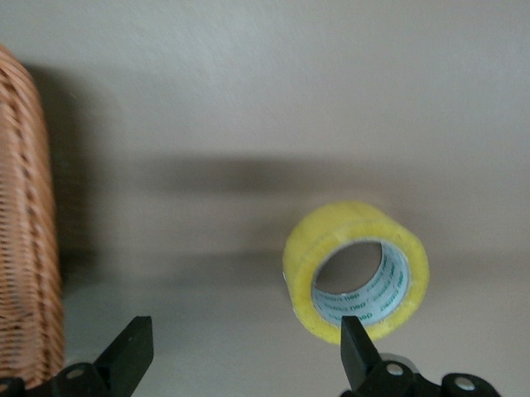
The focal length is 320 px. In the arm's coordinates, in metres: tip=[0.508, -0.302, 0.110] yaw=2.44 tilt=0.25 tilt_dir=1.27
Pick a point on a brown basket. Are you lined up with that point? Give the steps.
Brown basket: at (19, 121)
Going straight down, the gripper lands at: (241, 234)
Offset right in the picture ≈ -0.117 m
Offset up in the picture ≈ 0.100 m
Picture right, in the arm's axes = (cos(yaw), sin(yaw)) = (cos(2.44), sin(2.44)) = (-0.764, 0.645)
Picture up, in the arm's axes = (-sin(yaw), cos(yaw)) = (-0.645, -0.764)
Move = offset right × picture right + offset up × picture up = -0.117 × (-0.764, 0.645) + 0.100 × (-0.645, -0.764) = (0.025, -0.152) m
Target = tip + move = (0.508, -0.302) + (0.025, -0.152) = (0.533, -0.454) m
Length of the move = √(0.025² + (-0.152)²) = 0.154 m
Lined up (within 0.02 m)? 0.154 ≥ 0.02, so no
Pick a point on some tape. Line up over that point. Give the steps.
Tape: at (385, 302)
Going straight down, the gripper lands at: (241, 234)
Offset right in the picture ≈ 0.117 m
Offset up in the picture ≈ -0.055 m
Picture right, in the arm's axes = (cos(yaw), sin(yaw)) = (cos(2.44), sin(2.44)) = (-0.764, 0.645)
Picture up, in the arm's axes = (-sin(yaw), cos(yaw)) = (-0.645, -0.764)
Move = offset right × picture right + offset up × picture up = 0.117 × (-0.764, 0.645) + (-0.055) × (-0.645, -0.764) = (-0.054, 0.117) m
Target = tip + move = (0.508, -0.302) + (-0.054, 0.117) = (0.454, -0.185) m
Length of the move = √((-0.054)² + 0.117²) = 0.129 m
Lined up before moving (within 0.02 m)? 0.129 ≥ 0.02, so no
